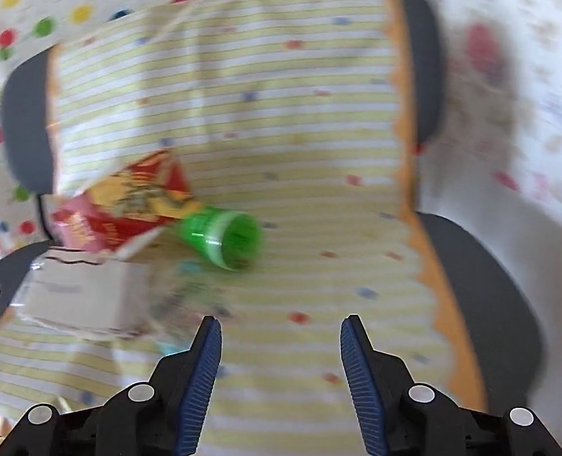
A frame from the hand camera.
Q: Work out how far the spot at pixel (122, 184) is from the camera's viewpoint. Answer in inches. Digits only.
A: 15.6
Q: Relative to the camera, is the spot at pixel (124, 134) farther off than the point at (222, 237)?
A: yes
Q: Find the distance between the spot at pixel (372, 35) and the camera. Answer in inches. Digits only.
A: 16.7
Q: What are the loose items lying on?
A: A striped, spotted cloth
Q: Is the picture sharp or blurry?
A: Blurry, especially away from the gripper
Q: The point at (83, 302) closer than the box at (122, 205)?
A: yes
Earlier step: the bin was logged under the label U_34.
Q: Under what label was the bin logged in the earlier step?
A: U_34
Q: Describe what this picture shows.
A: Two dark gripper fingers reach over a pale cloth with yellow stripes and colored spots, where a green cylindrical item, a red and yellow packet, a white box-like item and a crumpled clear piece lie toward the left.
